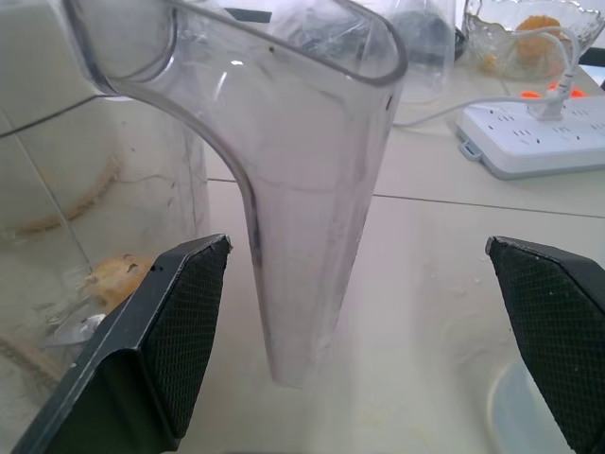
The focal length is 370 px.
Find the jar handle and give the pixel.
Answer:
(302, 218)

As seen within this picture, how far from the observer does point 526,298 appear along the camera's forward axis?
8.1 cm

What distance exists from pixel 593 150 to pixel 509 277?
35.1 centimetres

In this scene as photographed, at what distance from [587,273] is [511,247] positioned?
0.019 meters

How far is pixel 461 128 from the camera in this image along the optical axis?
35.7 centimetres

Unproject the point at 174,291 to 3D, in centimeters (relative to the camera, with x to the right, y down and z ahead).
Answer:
(-2.2, 1.2, 6.7)

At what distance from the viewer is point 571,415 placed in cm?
6.6

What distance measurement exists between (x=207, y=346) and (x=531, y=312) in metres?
0.071

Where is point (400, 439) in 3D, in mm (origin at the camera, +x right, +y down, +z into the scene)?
(45, 94, 162)

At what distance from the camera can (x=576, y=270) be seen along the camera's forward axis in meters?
0.072

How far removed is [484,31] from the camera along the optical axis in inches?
19.23

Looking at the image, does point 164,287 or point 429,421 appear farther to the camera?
point 429,421

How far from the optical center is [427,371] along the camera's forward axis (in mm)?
187

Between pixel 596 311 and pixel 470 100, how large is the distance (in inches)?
16.22

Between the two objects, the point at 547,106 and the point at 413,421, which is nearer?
the point at 413,421

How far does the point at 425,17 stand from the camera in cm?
42.1

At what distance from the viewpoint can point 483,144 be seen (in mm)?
331

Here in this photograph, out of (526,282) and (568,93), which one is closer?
(526,282)
